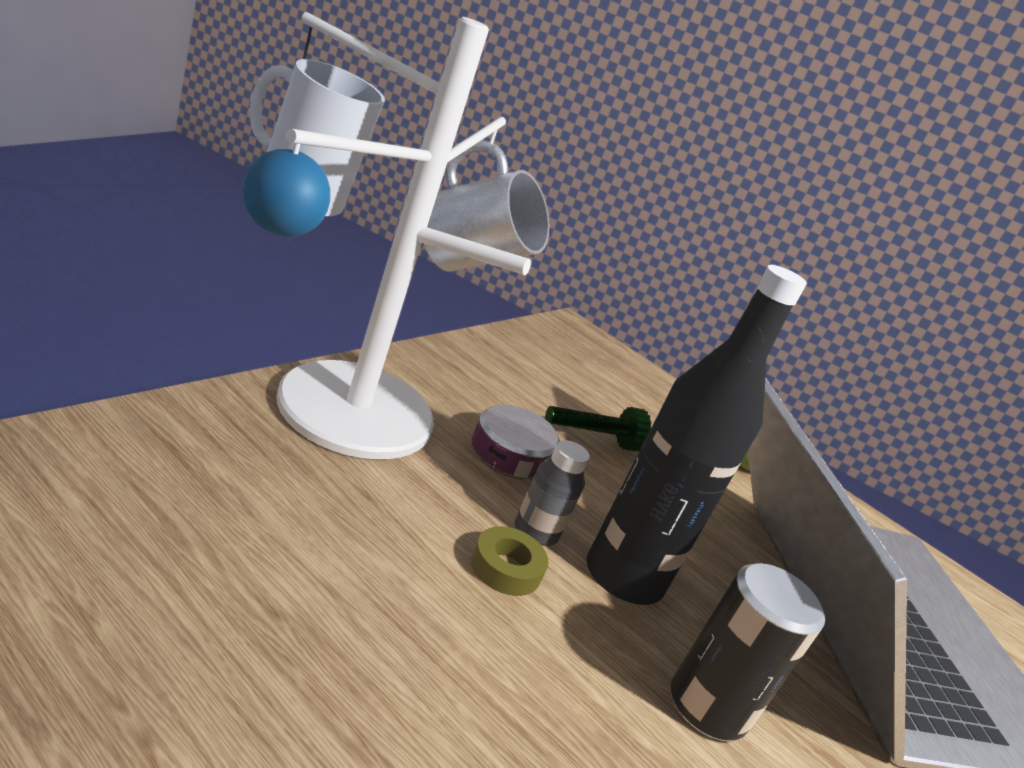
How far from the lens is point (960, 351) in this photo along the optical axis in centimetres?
308.4

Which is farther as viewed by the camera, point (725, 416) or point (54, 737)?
point (725, 416)

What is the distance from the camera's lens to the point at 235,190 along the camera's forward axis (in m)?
3.732

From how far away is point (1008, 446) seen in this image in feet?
10.255

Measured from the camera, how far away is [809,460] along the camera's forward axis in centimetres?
68.4

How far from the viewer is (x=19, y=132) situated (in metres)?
3.347

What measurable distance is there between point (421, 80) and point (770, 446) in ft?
1.482

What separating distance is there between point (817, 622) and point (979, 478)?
3.048 m

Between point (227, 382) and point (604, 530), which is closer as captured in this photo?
point (604, 530)

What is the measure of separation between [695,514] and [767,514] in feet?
0.765

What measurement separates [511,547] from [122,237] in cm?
275.1

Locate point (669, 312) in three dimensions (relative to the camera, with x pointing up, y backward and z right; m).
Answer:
(0.290, -3.456, 0.639)

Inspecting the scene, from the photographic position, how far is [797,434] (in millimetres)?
706

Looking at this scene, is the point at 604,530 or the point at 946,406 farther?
the point at 946,406

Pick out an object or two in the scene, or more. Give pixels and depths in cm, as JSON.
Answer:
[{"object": "laptop", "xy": [870, 614], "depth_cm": 62.9}, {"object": "can", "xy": [746, 651], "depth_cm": 58.7}]

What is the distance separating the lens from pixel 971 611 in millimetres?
886

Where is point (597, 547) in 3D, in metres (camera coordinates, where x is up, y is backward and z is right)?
(-0.142, -0.740, 0.074)

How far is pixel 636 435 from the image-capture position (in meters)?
0.924
